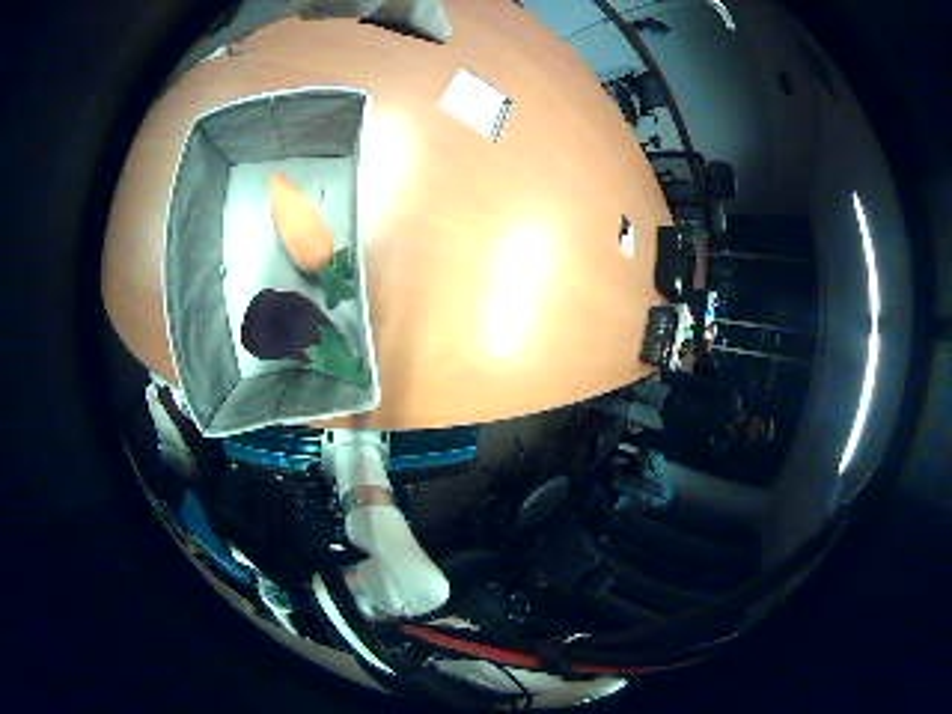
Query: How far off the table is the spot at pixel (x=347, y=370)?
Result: 4.4 inches
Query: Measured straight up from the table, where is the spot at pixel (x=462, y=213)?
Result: 0.0 inches
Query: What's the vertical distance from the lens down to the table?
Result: 15.2 inches
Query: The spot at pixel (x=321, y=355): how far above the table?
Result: 4.2 inches
